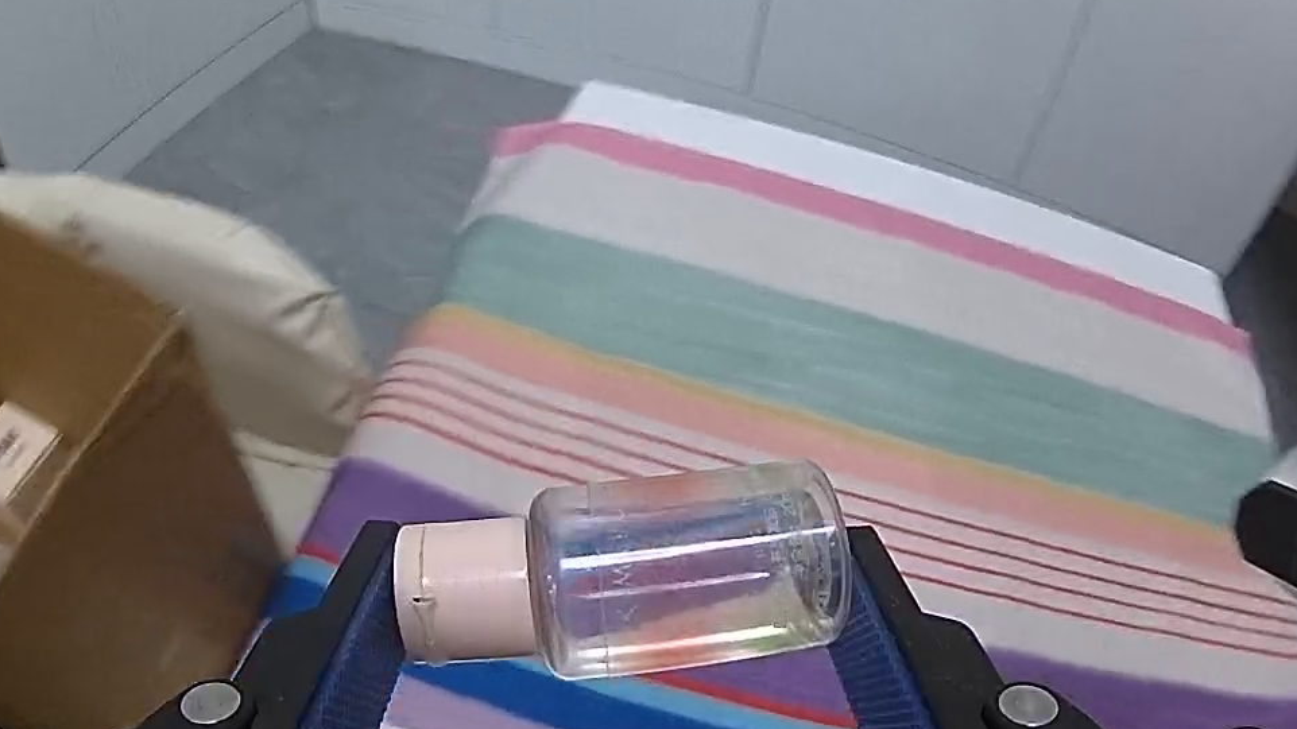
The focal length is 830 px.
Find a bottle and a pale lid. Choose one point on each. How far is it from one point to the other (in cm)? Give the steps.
Bottle: pixel (735, 561), depth ≈ 10.4 cm
Pale lid: pixel (457, 573), depth ≈ 10.6 cm
Offset in the image plane ≈ 3.7 cm
Depth offset = 10.6 − 10.4 = 0.2 cm
Distance = √(offset in the image plane² + depth offset²) = √(3.7² + 0.2²) = 3.7 cm
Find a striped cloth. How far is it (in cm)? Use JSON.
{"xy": [1049, 439], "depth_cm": 42.2}
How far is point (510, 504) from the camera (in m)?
0.372
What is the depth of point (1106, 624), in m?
0.346
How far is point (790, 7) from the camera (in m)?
1.176
